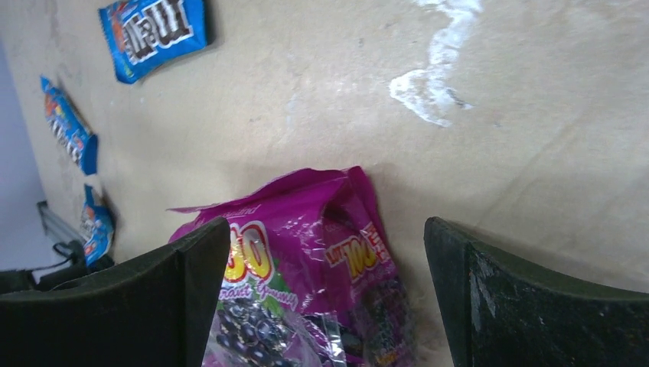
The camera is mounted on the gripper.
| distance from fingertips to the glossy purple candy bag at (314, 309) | 37 millimetres |
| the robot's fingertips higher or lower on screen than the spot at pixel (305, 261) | higher |
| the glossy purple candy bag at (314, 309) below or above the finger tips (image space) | below |
